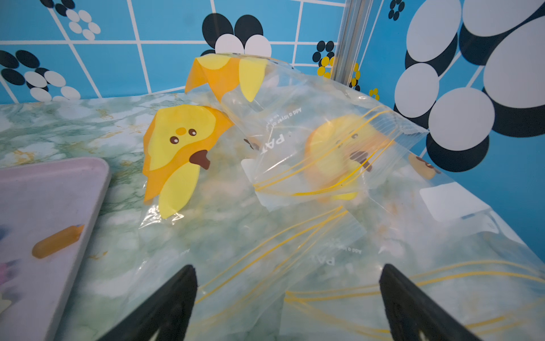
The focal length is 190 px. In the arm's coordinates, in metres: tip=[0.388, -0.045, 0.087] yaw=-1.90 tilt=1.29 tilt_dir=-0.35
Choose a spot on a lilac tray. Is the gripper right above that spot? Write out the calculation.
Lilac tray: at (76, 183)
Spot straight below the gripper: (276, 313)
Offset right in the picture ≈ -0.214 m
Offset up in the picture ≈ 0.097 m
Picture right, in the arm's axes = (cos(yaw), sin(yaw)) = (cos(-1.90), sin(-1.90)) = (-0.323, -0.946)
Picture up, in the arm's axes = (-sin(yaw), cos(yaw)) = (0.946, -0.323)
Move = offset right · picture right + offset up · picture up = -0.214 · (-0.323, -0.946) + 0.097 · (0.946, -0.323) = (0.161, 0.171) m
Target = tip + move = (0.388, -0.045) + (0.161, 0.171) = (0.549, 0.126) m
Length of the move = √(0.161² + 0.171²) = 0.235 m
Lined up (within 0.02 m)? 0.235 ≥ 0.02, so no
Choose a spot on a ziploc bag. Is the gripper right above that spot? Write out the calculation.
Ziploc bag: at (447, 246)
Spot straight below the gripper: (276, 313)
Offset right in the picture ≈ 0.173 m
Offset up in the picture ≈ 0.057 m
Picture right, in the arm's axes = (cos(yaw), sin(yaw)) = (cos(-1.90), sin(-1.90)) = (-0.323, -0.946)
Picture up, in the arm's axes = (-sin(yaw), cos(yaw)) = (0.946, -0.323)
Move = offset right · picture right + offset up · picture up = 0.173 · (-0.323, -0.946) + 0.057 · (0.946, -0.323) = (-0.002, -0.182) m
Target = tip + move = (0.388, -0.045) + (-0.002, -0.182) = (0.386, -0.227) m
Length of the move = √((-0.002)² + (-0.182)²) = 0.182 m
Lined up (within 0.02 m)? 0.182 ≥ 0.02, so no
